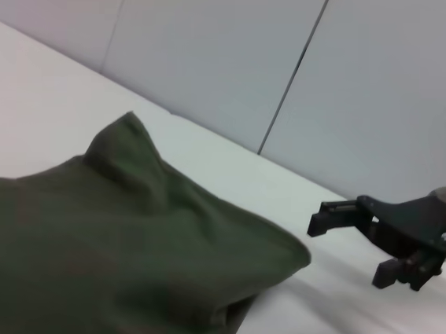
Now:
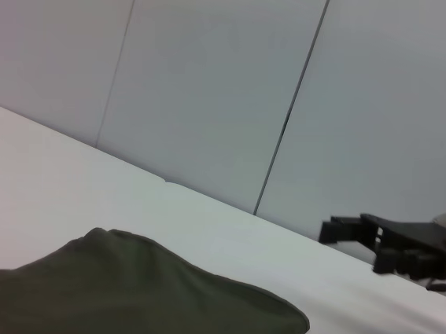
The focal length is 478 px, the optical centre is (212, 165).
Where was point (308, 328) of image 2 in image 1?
[309, 263]
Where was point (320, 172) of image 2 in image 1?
[330, 115]
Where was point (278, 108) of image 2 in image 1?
[294, 44]
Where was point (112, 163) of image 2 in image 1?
[116, 90]
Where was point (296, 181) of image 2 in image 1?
[305, 122]
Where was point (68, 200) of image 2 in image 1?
[71, 119]
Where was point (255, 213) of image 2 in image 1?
[259, 152]
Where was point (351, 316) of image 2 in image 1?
[351, 255]
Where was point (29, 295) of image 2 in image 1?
[31, 204]
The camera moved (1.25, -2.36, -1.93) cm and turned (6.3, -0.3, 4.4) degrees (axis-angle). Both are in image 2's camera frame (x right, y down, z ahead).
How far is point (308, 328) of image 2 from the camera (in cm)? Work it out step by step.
Same point in image 1: (309, 263)
Lens distortion: small
Corrected for the turn = (309, 263) rotated by (-6.3, 0.3, -4.4) degrees = (324, 311)
Shift in y = 311 - 328 = -17 px
Pixels from centre = 311 - 165 = 146 px
Depth = (focal length * move down - pixels from centre * move ahead) / shift = (478 * (-2.36) - 146 * (-1.93)) / (-17) = (-1128.08 - (-281.78)) / (-17) = -846.3 / (-17) = 49.8 cm
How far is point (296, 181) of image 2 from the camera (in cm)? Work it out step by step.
Same point in image 1: (305, 122)
Lens distortion: small
Corrected for the turn = (305, 122) rotated by (-6.3, 0.3, -4.4) degrees = (306, 168)
Shift in y = 168 - 181 = -13 px
Pixels from centre = 168 - 165 = 3 px
Depth = (focal length * move down - pixels from centre * move ahead) / shift = (478 * (-2.36) - 3 * (-1.93)) / (-13) = (-1128.08 - (-5.79)) / (-13) = -1122.29 / (-13) = 86.3 cm
